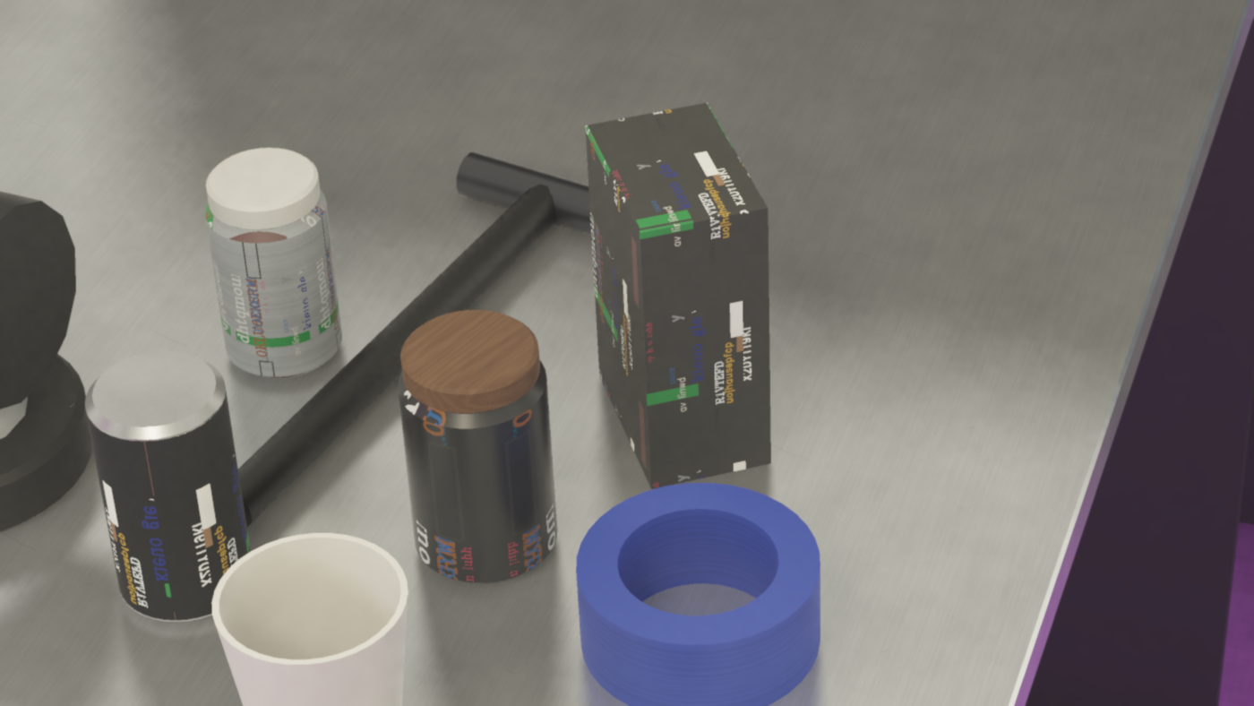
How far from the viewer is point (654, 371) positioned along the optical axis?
1.486 meters

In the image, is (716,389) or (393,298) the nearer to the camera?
(716,389)

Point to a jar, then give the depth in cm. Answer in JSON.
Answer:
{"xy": [273, 262], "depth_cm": 156.4}

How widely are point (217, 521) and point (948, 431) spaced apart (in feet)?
1.263

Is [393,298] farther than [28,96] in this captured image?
No

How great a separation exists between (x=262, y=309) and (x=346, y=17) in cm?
38.3

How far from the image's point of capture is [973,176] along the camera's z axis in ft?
5.723

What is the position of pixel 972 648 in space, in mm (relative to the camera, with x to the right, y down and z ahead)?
(164, 140, 1429)

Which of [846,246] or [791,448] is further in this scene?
[846,246]

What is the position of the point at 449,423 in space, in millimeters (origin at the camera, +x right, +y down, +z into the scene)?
(-84, 33, 1414)

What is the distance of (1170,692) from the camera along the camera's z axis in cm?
249.0

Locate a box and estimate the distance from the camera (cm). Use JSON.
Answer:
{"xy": [681, 293], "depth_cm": 146.2}

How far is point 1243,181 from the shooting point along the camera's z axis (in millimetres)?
2174

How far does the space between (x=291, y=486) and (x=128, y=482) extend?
14.9cm

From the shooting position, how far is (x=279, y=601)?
136.1 centimetres

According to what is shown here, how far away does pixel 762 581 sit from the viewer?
1451 millimetres

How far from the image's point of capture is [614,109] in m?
1.816

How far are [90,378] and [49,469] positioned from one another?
11.1 centimetres

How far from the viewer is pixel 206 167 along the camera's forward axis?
1784mm
